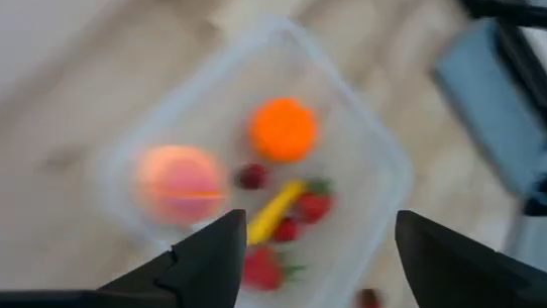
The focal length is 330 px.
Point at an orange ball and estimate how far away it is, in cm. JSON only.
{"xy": [282, 128], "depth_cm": 24.2}
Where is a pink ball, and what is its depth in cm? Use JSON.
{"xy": [180, 185], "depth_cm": 19.2}
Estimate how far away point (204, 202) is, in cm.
19.9
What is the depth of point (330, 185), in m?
0.305
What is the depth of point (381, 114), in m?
0.353
